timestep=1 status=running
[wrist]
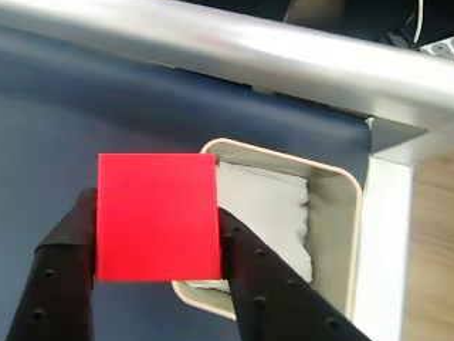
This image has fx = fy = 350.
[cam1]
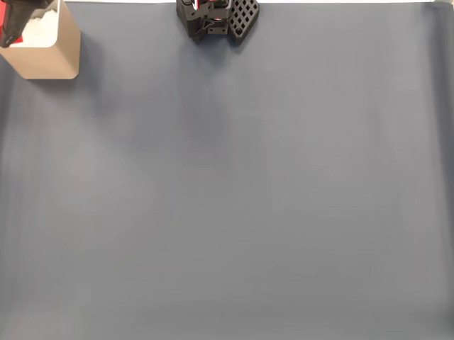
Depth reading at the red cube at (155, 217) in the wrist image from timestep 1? 0.117 m
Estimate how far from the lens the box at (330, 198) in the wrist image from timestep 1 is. 0.206 m
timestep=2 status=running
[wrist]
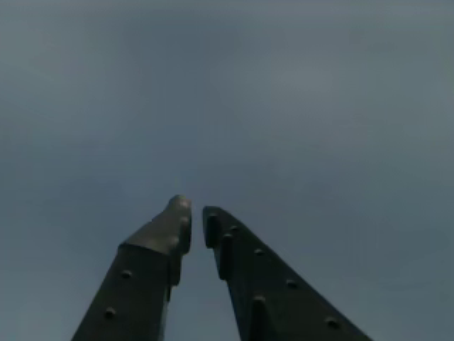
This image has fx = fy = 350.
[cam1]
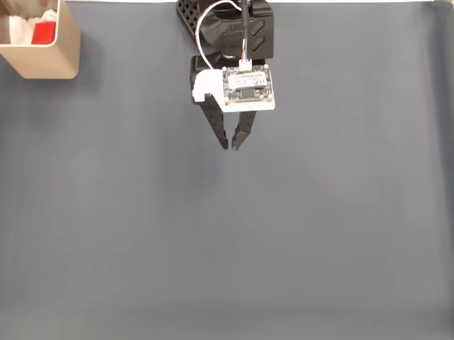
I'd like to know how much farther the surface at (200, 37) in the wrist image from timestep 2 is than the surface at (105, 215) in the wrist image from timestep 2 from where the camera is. 0.031 m
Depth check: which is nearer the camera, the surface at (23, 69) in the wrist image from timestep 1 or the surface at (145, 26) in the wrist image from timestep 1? The surface at (145, 26) in the wrist image from timestep 1
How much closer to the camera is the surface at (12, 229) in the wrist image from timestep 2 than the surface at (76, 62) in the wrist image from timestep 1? 0.069 m
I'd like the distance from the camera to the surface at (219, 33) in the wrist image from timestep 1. 0.167 m
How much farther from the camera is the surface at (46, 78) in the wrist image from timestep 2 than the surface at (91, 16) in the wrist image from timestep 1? 0.033 m
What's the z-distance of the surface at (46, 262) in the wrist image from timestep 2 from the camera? 0.180 m
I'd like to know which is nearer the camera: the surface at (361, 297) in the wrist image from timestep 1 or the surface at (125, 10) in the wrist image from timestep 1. The surface at (125, 10) in the wrist image from timestep 1
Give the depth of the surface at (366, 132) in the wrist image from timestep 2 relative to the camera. 0.230 m
